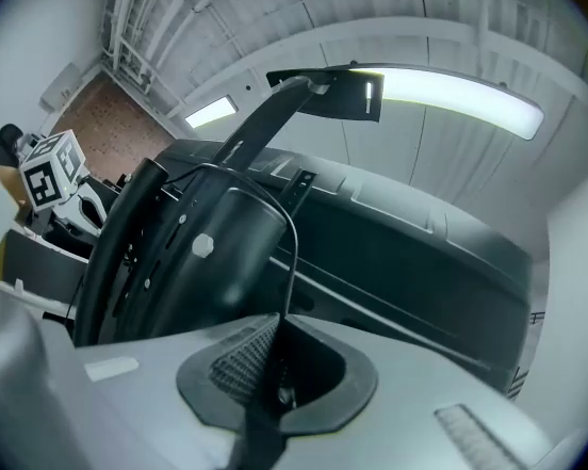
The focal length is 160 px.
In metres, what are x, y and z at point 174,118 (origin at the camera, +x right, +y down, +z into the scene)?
(-2.292, -2.288, 2.243)

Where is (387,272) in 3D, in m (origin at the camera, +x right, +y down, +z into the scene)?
(0.115, 0.045, 0.182)

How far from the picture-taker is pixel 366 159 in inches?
62.54

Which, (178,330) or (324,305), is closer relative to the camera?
(178,330)

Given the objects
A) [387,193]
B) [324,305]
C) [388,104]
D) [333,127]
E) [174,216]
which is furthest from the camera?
[333,127]

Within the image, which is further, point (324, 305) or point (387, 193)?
point (387, 193)

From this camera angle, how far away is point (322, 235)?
0.710 feet

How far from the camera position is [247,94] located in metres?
1.43

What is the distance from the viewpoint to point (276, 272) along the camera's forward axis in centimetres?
12.0

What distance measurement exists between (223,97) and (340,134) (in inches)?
48.16

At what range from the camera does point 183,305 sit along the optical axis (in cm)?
7.9

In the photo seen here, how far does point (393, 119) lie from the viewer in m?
1.05

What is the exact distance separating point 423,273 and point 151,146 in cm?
394.8

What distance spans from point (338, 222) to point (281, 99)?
204 millimetres

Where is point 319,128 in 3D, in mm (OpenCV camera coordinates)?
(277, -1132, 1526)

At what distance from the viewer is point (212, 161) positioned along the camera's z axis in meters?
0.18

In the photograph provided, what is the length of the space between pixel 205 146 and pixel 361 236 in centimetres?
50.4

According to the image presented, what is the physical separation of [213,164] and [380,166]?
6.106ft

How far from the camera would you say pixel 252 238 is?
9.0cm

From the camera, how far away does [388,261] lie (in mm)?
188

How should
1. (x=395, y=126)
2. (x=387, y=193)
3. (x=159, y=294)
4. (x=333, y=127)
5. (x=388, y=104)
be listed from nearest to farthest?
(x=159, y=294)
(x=387, y=193)
(x=388, y=104)
(x=395, y=126)
(x=333, y=127)

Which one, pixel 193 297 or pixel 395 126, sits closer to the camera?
pixel 193 297

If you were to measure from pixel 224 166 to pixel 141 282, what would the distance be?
7.08 inches
